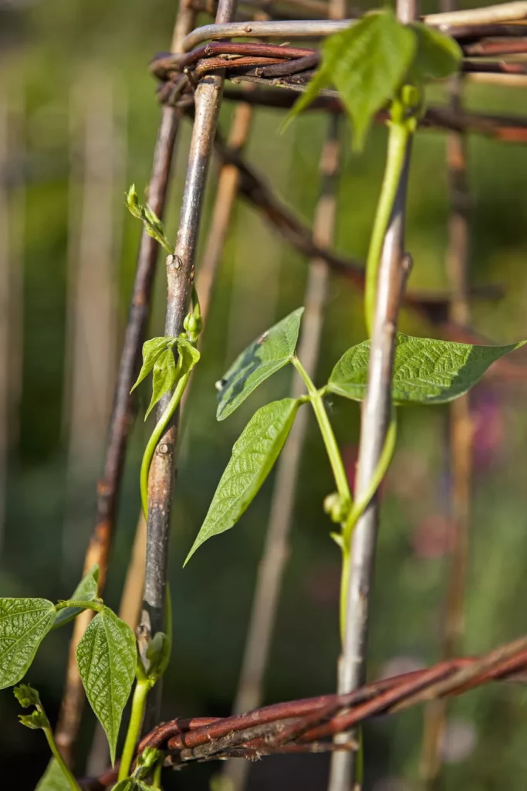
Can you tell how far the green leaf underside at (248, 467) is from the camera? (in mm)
About 494 mm from the camera.

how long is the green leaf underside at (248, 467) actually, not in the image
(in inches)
Roughly 3.5 in at its longest.

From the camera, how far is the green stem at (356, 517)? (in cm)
Close to 46.3 cm.

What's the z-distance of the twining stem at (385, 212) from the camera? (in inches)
Maybe 17.7 in.

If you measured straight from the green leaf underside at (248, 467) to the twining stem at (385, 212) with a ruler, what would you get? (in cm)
approx 13.2 cm

